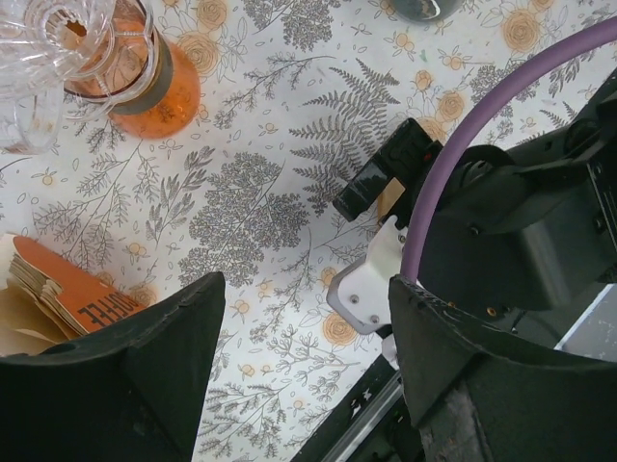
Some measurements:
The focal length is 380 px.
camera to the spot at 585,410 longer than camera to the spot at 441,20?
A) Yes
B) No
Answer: B
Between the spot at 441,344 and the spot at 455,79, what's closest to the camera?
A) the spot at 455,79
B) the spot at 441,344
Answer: B
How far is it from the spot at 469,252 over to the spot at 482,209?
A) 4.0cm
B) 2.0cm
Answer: B
